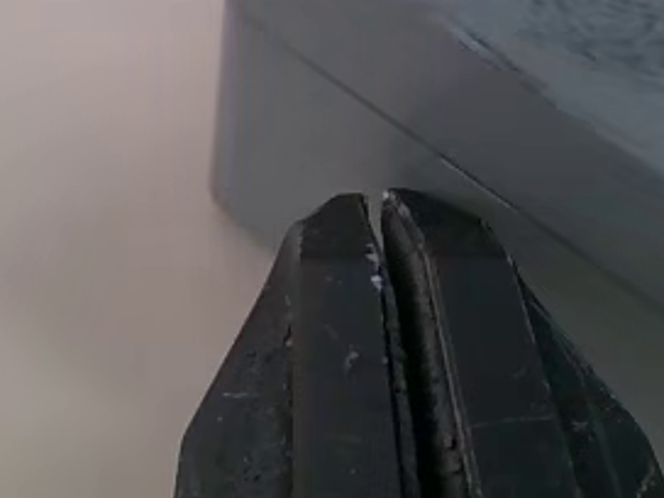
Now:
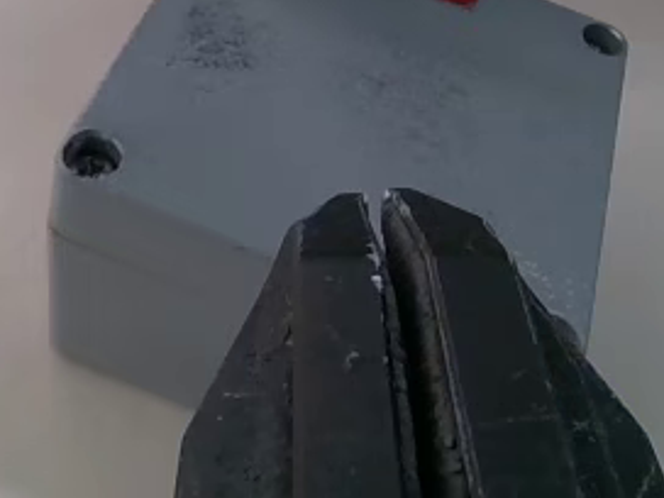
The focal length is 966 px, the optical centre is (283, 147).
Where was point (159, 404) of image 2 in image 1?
hidden
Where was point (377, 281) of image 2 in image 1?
on the gripper
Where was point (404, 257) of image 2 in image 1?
on the gripper
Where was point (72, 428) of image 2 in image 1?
hidden
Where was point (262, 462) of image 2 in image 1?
on the gripper
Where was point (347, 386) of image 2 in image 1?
on the gripper
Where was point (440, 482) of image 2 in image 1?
on the gripper
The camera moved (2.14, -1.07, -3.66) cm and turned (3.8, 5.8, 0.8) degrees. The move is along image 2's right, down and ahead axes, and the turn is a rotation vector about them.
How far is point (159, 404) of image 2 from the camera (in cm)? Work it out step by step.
Match in image 1: hidden, so can't triangulate
Estimated depth ≈ 15.1 cm
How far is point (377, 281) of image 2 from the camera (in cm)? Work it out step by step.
Match in image 1: it moves with the camera, so can't triangulate
Estimated depth ≈ 7.4 cm
